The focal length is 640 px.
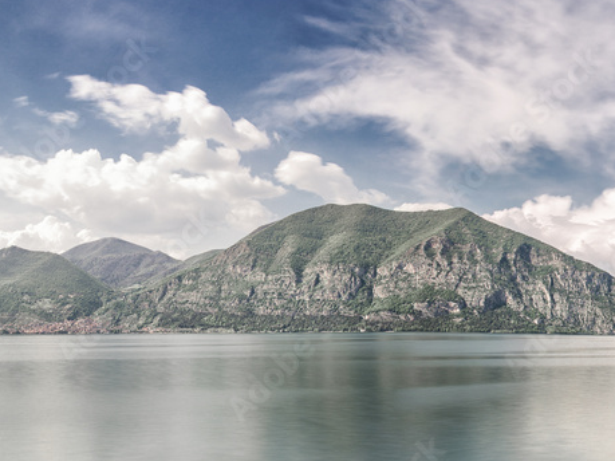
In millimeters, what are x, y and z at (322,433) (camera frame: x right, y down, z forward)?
(1095, 13047, 40632)

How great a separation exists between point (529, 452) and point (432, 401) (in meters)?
24.3

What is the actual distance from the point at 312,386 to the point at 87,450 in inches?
1473

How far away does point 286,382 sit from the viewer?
7873 centimetres

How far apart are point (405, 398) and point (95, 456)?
30.3 metres

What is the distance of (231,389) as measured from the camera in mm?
71991

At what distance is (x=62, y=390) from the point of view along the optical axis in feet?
244

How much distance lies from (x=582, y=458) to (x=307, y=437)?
16585 millimetres

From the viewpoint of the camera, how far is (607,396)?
190ft

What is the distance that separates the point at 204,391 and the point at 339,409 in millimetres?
21745

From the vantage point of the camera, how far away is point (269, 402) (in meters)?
58.2

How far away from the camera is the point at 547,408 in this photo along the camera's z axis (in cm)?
4961

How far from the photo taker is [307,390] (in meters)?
68.3

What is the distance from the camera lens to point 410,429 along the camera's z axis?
40.7m

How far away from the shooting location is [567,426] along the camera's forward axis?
131ft

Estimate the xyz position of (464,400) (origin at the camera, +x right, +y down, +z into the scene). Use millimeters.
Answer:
(14316, 15747, 56372)

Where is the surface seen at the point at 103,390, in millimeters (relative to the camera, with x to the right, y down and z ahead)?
(-20979, 17587, 73403)
